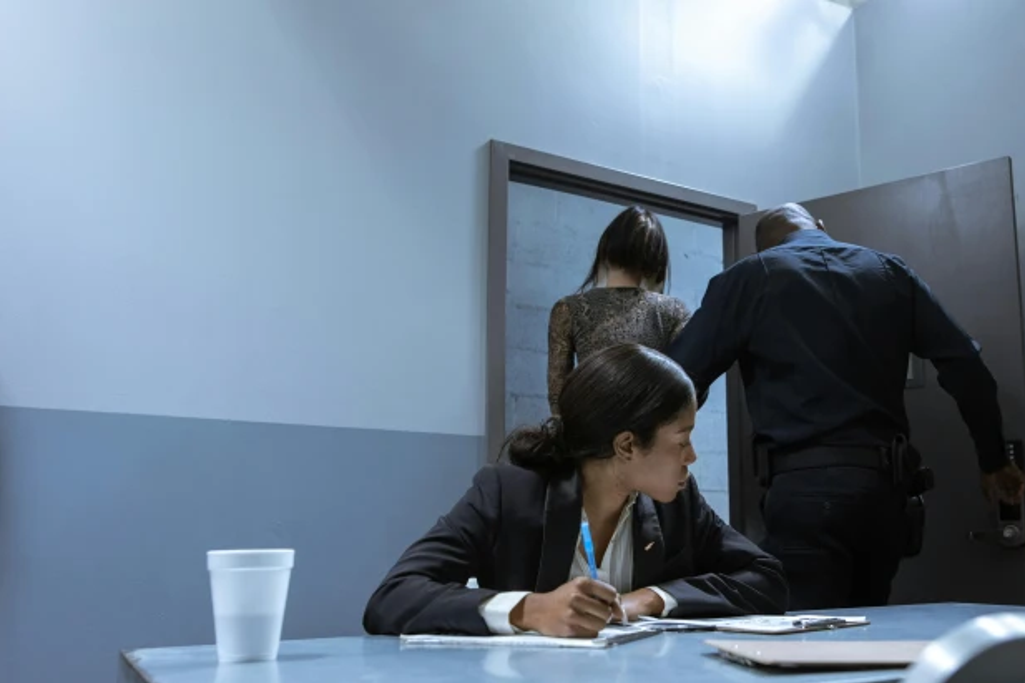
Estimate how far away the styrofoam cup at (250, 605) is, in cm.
96.9
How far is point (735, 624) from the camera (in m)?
1.278
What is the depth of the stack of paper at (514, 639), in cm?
111.5
